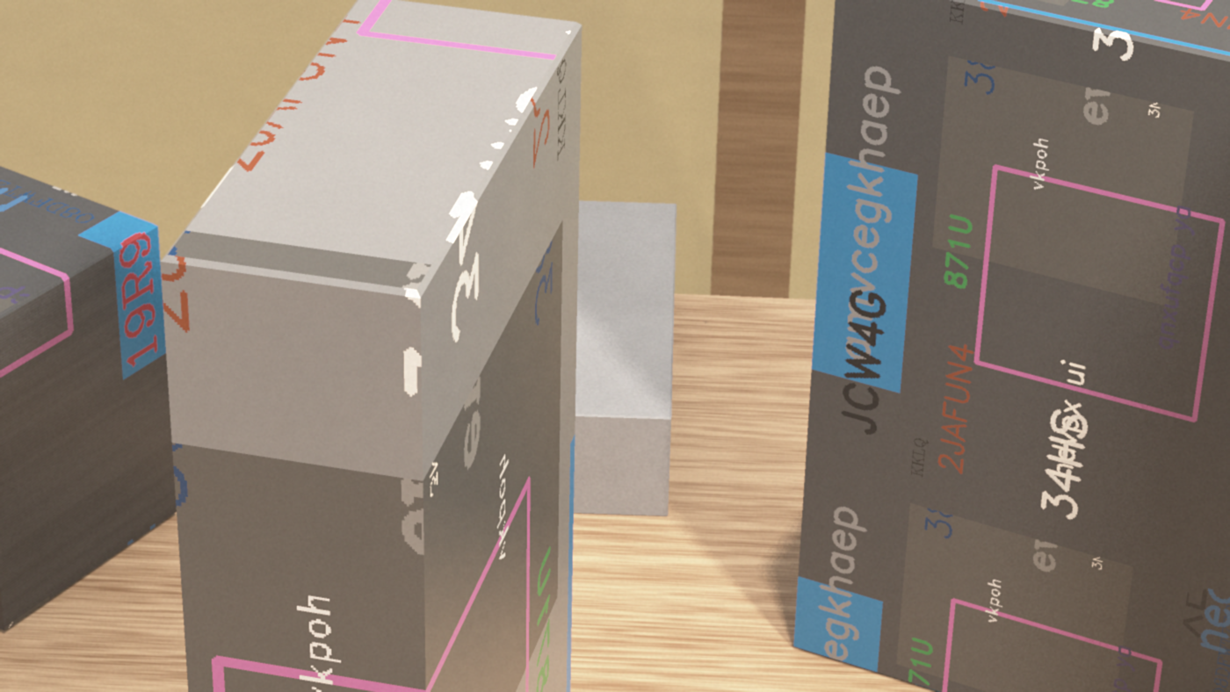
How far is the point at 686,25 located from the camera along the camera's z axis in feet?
9.478

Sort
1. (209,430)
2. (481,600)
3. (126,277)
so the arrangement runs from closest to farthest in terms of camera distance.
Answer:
(209,430)
(481,600)
(126,277)

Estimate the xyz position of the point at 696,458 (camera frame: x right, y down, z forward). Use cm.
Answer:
(2.0, 2.7, 73.6)

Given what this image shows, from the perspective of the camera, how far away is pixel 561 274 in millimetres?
521

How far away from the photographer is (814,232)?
2.547m

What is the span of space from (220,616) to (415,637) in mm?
31

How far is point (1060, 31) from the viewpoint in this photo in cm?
57.1

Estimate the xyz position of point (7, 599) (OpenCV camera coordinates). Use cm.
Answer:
(-13.3, 5.5, 66.7)

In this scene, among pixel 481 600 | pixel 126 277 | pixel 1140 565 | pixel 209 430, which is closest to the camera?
pixel 209 430

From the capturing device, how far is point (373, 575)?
45.8 cm

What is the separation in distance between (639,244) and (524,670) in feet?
0.813

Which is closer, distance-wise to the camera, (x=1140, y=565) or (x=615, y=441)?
(x=1140, y=565)

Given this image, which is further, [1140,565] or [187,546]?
[1140,565]

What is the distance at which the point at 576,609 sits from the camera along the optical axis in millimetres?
682

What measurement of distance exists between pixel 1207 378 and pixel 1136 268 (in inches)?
1.02

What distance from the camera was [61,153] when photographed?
264.0 centimetres

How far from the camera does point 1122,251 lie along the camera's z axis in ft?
1.926

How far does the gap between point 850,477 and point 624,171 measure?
1999 mm

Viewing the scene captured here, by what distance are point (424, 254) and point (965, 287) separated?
19.3cm

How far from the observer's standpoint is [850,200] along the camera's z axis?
0.610m

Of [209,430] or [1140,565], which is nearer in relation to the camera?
[209,430]

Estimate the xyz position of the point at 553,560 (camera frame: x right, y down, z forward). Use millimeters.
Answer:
(-11, 39, 549)

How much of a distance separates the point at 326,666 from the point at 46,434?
0.685 ft
